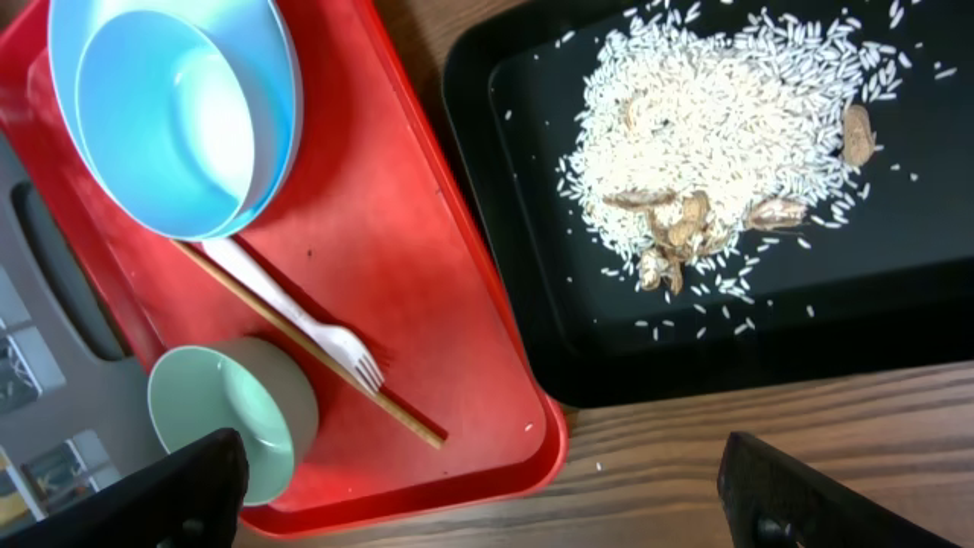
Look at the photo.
> What is the lateral distance, with direction, from the gripper tips to the bowl at [224, 385]? Round it. Don't use digits.
Eight inches to the left
> How far forward along the tool axis does the chopstick at [201, 259] sit relative to the gripper's fingertips? Round it. Don't use digits.
Nine inches
> How much does the wrist need to advance for the fingertips to be even with the red tray at [362, 236]? Round it. Don't use digits.
Eight inches
